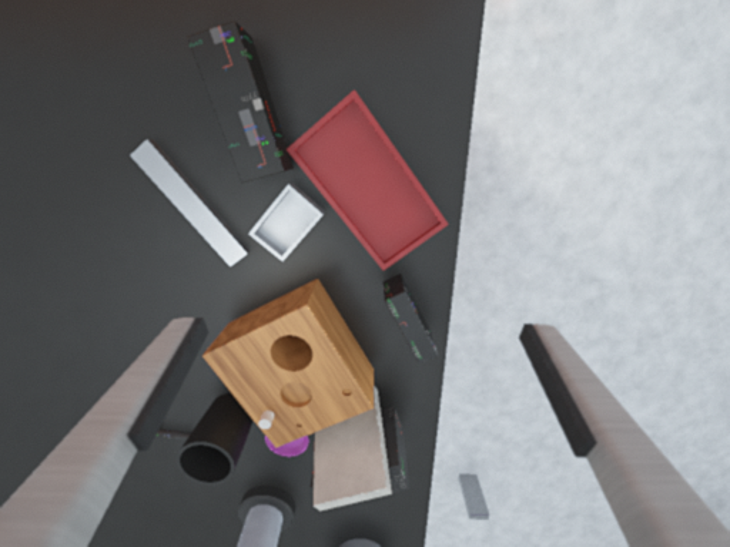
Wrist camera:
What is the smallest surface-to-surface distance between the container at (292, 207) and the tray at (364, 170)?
1.3 cm
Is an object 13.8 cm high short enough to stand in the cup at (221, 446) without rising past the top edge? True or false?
false
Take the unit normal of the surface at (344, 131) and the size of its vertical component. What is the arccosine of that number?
0 degrees
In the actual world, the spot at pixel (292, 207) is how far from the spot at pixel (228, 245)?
8.9 cm
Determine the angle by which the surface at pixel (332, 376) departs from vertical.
90 degrees
